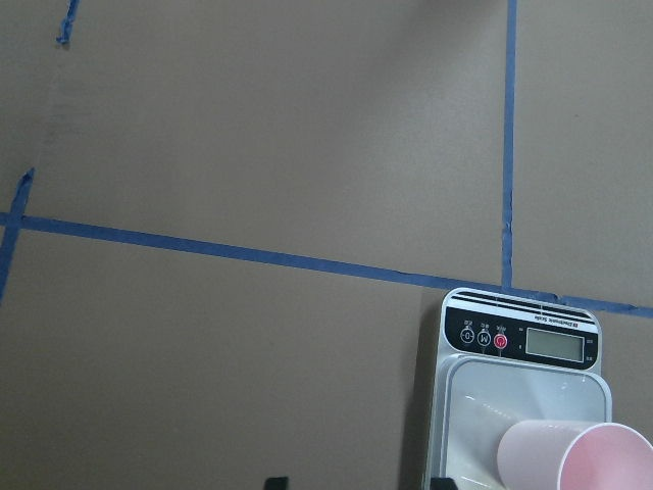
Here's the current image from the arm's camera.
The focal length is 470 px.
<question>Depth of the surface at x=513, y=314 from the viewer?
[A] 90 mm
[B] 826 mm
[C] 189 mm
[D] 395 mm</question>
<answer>[D] 395 mm</answer>
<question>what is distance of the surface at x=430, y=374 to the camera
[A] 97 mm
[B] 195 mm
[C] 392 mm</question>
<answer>[C] 392 mm</answer>
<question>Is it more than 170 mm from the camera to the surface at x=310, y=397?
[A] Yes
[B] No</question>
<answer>[A] Yes</answer>
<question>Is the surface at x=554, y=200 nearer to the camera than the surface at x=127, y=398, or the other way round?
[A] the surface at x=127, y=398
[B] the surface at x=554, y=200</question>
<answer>[A] the surface at x=127, y=398</answer>
